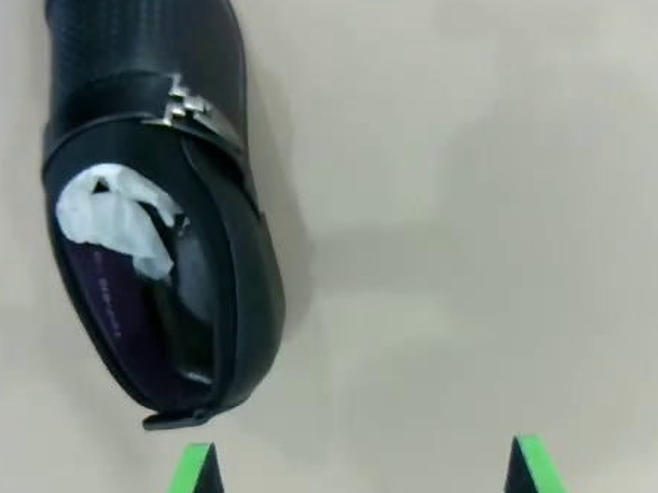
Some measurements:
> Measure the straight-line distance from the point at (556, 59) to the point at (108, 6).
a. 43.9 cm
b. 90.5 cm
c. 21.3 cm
c
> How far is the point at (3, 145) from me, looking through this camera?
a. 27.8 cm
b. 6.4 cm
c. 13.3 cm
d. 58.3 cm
a
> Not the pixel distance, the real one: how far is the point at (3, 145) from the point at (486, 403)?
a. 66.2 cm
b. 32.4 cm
b
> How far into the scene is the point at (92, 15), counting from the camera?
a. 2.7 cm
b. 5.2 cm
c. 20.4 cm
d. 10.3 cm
c
